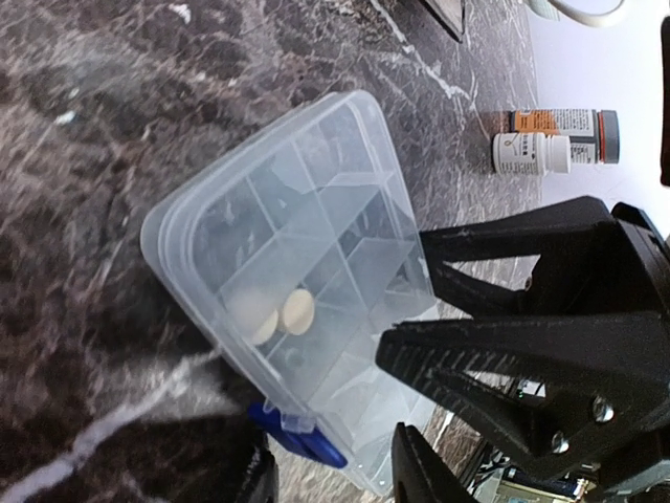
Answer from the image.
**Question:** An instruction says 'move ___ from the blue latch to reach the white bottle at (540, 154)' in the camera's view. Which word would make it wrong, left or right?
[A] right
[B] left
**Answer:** B

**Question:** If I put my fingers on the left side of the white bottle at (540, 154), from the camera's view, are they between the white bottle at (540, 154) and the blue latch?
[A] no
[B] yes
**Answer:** B

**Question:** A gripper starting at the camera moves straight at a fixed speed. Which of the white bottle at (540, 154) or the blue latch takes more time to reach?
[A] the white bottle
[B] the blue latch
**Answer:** A

